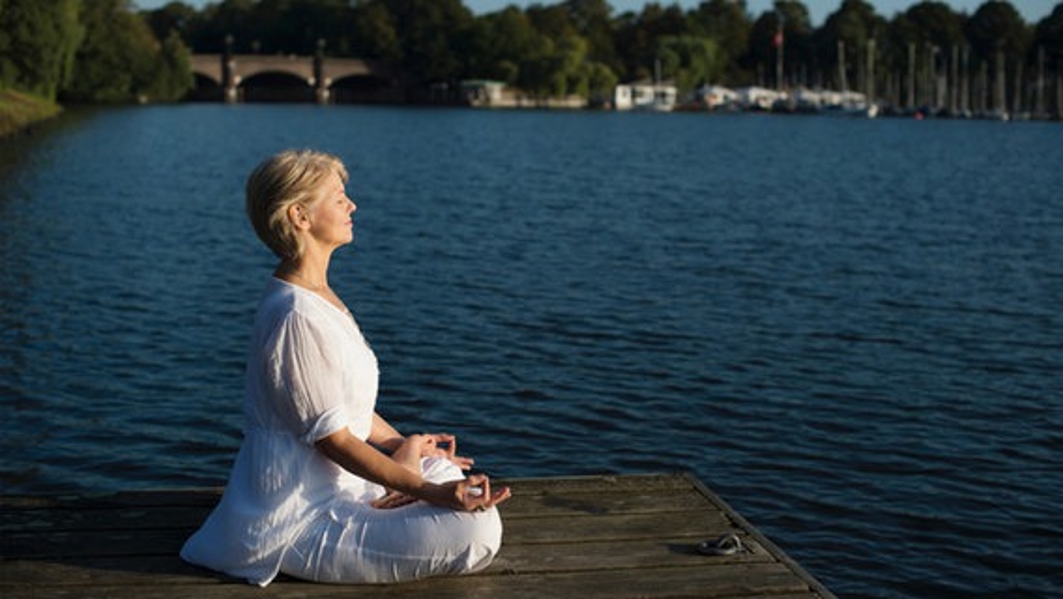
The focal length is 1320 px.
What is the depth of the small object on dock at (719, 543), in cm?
502.0
